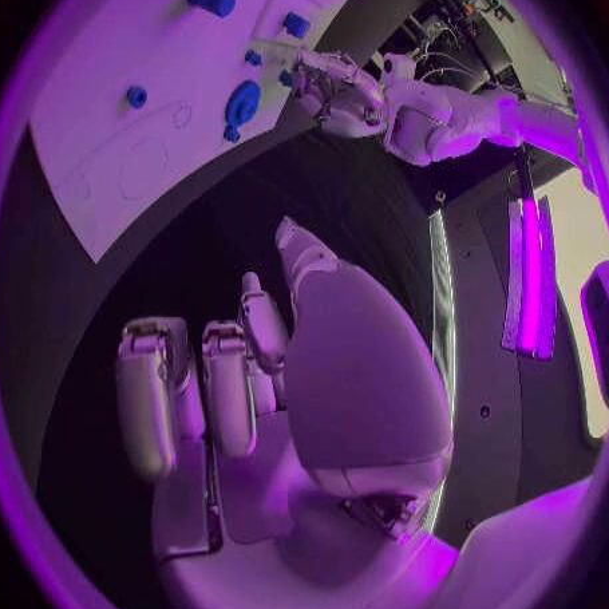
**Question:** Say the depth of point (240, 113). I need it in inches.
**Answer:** 7.4

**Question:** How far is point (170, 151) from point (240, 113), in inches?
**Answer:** 4.2

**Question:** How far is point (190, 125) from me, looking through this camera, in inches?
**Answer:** 5.8

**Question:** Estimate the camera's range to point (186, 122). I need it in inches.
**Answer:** 5.4

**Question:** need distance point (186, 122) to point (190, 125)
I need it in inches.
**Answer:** 0.3

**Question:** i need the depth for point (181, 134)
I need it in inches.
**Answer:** 5.7

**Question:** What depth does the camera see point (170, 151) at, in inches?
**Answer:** 5.8

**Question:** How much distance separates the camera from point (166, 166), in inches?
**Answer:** 6.2

